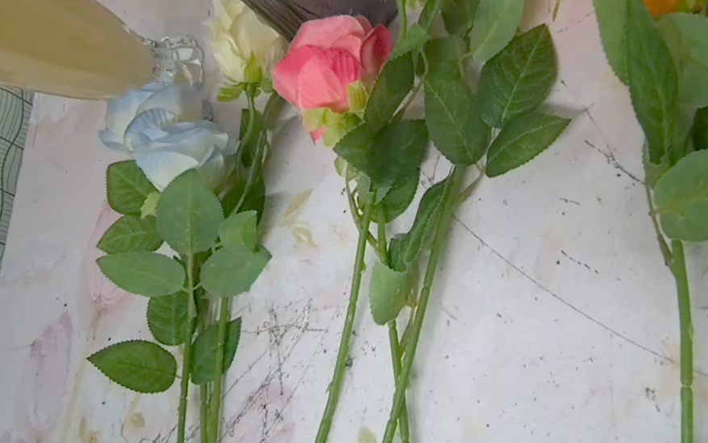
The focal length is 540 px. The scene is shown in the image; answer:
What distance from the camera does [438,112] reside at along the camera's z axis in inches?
11.82

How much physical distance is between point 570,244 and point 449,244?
0.239 feet

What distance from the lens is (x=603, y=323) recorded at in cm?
23.9

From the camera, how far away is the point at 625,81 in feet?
0.62

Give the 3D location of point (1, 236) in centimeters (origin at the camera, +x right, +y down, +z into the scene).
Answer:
(-41.9, 1.5, 78.3)

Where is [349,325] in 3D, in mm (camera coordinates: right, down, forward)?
(0, 58, 338)

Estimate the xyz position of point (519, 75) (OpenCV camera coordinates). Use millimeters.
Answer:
(93, -76, 287)

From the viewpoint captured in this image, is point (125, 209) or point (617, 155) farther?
point (125, 209)

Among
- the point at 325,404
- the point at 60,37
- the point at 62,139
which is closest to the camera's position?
the point at 325,404

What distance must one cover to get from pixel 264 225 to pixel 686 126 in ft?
0.98

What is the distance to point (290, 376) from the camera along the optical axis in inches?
14.76

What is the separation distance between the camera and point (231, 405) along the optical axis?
0.41m

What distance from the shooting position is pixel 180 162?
403 mm

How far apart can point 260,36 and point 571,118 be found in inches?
8.95

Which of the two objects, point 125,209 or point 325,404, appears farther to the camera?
point 125,209

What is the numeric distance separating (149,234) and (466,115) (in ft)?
0.91

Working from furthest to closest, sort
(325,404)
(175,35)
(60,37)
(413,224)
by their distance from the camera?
(175,35) → (60,37) → (325,404) → (413,224)

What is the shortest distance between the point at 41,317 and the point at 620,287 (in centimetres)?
58.2

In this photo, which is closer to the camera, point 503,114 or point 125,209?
point 503,114

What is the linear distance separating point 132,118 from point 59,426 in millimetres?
276

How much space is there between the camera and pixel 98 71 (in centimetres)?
48.4

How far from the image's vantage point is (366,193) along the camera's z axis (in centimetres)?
32.9

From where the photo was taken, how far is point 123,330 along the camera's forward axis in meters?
0.53
